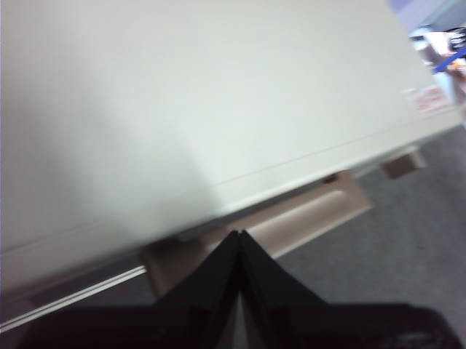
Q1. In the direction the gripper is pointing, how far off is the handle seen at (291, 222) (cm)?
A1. 4.6 cm.

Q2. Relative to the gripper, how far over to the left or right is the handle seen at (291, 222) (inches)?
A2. 1.0 in to the right.

